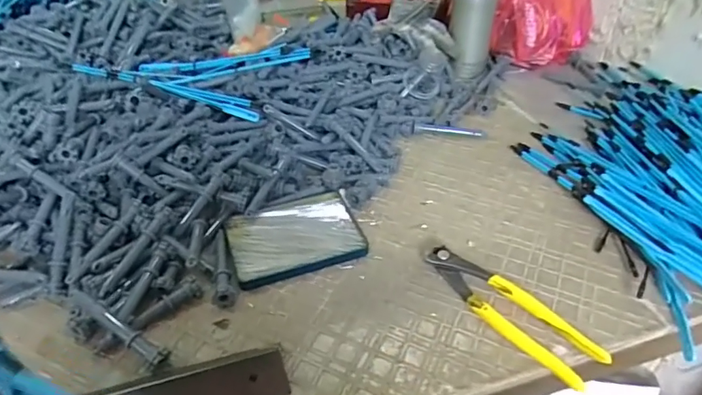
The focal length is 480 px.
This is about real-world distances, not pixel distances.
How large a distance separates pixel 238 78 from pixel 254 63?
33 mm

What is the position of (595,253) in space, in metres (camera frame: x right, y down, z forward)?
(0.236, 0.054, 0.465)

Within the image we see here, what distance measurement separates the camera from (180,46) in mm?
750

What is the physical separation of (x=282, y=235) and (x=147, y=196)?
0.152m

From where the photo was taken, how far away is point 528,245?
475mm

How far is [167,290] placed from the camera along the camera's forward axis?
0.421 meters

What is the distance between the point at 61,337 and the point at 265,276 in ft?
0.567

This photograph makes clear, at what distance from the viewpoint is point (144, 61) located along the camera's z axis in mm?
699

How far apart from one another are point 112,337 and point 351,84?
1.364 ft

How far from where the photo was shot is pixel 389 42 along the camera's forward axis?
0.739 meters

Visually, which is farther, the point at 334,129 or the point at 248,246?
the point at 334,129

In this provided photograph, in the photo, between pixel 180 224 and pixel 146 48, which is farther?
pixel 146 48

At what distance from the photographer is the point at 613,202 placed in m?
0.485

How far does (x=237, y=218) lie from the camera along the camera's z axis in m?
0.503

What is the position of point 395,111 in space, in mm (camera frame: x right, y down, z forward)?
(60, -114, 641)

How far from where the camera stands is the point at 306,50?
0.657 meters

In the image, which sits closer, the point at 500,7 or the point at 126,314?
the point at 126,314

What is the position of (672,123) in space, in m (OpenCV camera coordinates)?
(0.367, -0.084, 0.550)

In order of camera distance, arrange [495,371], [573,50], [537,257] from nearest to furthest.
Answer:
[495,371]
[537,257]
[573,50]

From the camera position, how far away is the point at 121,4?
70.9 centimetres

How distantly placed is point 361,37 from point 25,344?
544 millimetres

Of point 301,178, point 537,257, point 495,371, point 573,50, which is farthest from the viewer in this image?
point 573,50

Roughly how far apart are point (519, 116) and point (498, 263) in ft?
0.945
